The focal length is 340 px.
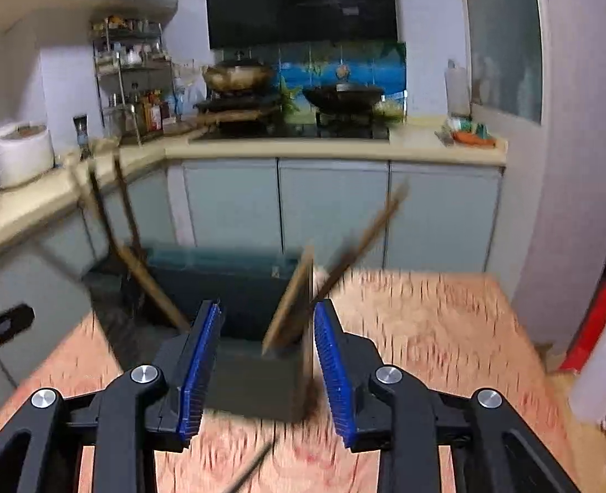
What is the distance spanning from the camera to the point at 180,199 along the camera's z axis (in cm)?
125.0

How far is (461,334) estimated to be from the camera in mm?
420

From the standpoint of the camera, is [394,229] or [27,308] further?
[394,229]

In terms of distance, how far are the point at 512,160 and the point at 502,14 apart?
0.489 metres

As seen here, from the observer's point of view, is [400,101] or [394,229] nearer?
[394,229]

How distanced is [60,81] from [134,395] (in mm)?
1451

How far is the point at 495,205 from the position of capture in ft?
3.290

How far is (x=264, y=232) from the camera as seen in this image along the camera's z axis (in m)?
1.238

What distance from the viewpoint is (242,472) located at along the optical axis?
0.867ft

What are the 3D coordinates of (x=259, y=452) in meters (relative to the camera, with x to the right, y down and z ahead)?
(-0.037, 0.200, 0.286)

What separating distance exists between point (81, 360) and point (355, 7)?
1496 mm

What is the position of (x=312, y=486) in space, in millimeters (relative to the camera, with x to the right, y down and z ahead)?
(15, 216, 253)

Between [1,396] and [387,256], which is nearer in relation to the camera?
[1,396]

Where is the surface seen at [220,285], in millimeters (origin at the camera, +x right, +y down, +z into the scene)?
(-72, 35, 293)

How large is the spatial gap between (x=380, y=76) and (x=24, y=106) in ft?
5.099

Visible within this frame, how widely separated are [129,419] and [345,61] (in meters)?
1.606

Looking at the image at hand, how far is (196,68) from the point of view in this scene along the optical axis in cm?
151.7

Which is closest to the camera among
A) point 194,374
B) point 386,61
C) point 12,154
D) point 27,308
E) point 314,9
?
point 194,374

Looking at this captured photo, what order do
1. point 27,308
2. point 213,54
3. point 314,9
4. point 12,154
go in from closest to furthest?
1. point 27,308
2. point 12,154
3. point 314,9
4. point 213,54

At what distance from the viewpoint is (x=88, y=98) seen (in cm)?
114.3

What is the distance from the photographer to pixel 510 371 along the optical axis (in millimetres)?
348

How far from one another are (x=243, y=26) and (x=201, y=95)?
0.429m

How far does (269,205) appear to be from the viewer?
3.875ft
